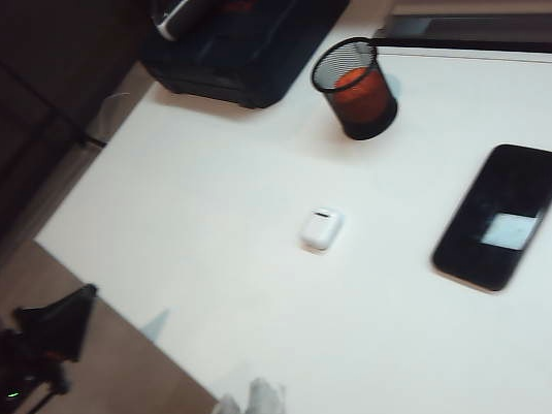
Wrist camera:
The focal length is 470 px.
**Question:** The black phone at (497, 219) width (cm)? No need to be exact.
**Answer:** approximately 8 centimeters

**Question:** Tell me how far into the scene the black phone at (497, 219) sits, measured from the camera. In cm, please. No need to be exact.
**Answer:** approximately 48 centimeters

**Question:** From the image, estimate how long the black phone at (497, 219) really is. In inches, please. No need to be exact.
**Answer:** approximately 6 inches

